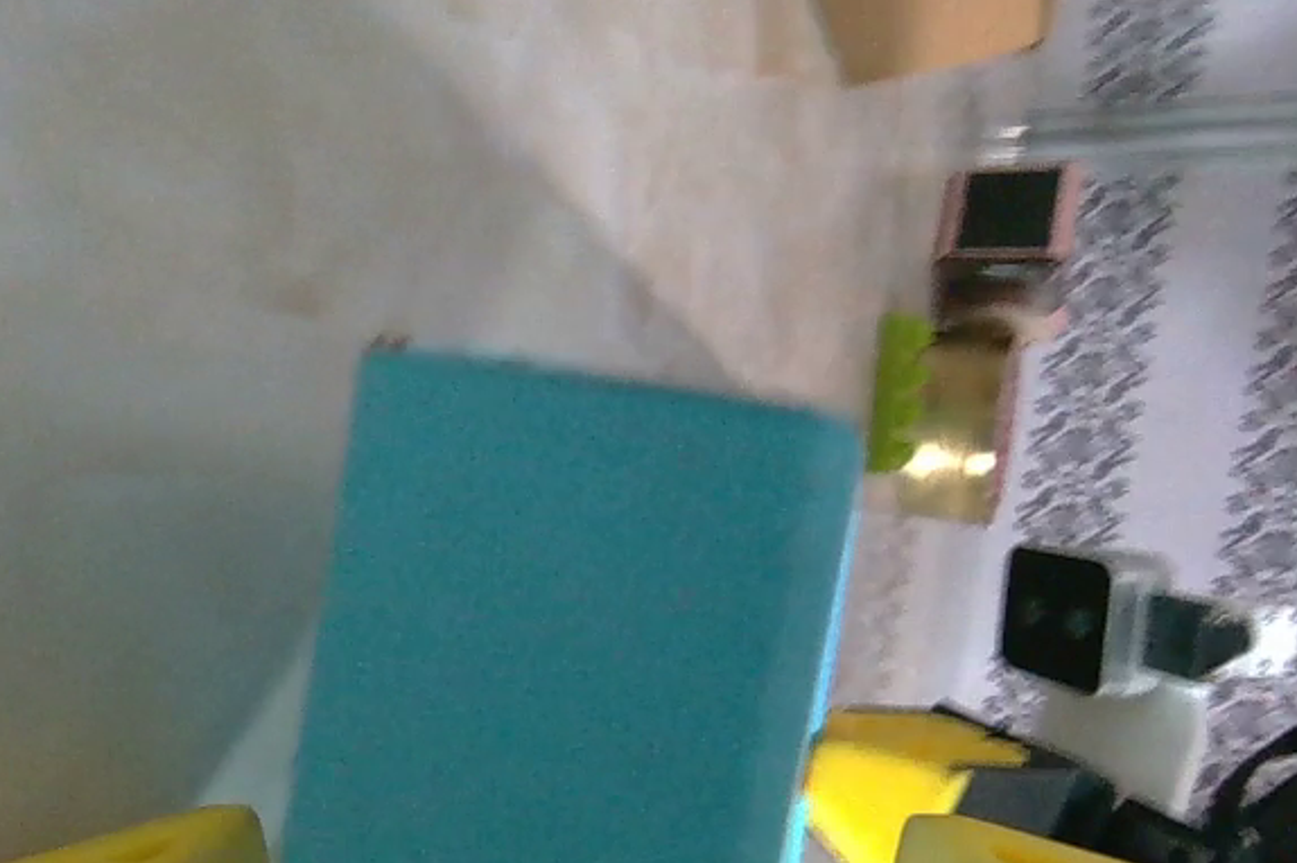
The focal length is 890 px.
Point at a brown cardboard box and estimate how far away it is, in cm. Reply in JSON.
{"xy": [891, 28], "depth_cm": 23.5}
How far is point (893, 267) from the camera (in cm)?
35.3
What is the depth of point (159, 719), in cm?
9.3
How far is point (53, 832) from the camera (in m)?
0.085
